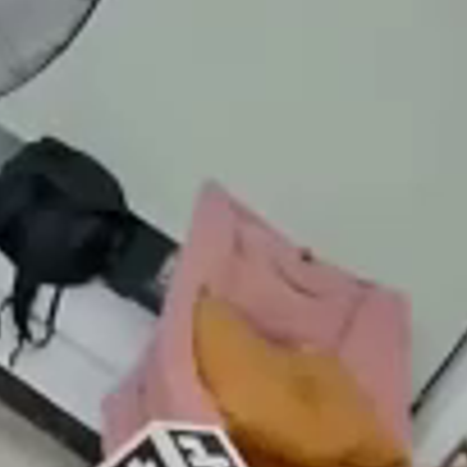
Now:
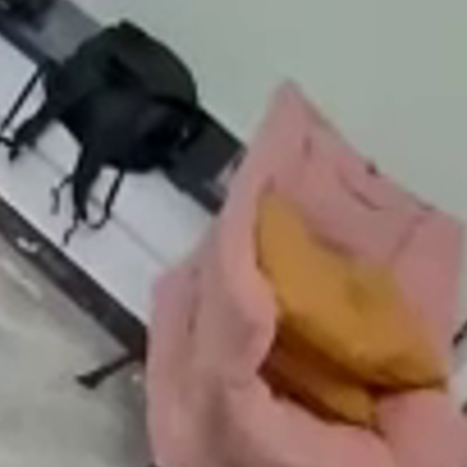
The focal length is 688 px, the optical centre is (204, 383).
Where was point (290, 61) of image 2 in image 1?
[209, 162]
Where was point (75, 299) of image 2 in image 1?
[30, 418]
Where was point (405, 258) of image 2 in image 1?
[350, 340]
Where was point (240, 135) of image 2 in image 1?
[173, 235]
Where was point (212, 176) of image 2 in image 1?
[152, 276]
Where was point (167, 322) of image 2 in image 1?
[119, 441]
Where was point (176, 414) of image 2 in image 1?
out of view
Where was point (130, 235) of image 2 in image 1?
[75, 348]
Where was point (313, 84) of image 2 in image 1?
[235, 181]
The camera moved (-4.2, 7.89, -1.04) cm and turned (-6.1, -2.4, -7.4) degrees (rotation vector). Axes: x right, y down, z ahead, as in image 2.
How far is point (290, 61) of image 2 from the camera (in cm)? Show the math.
Same point in image 1: (209, 162)
Lens distortion: too large to triangulate
Estimated depth ≈ 181.4 cm
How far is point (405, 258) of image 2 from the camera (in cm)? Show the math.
Same point in image 1: (350, 340)
Lens distortion: too large to triangulate
Estimated depth ≈ 166.5 cm
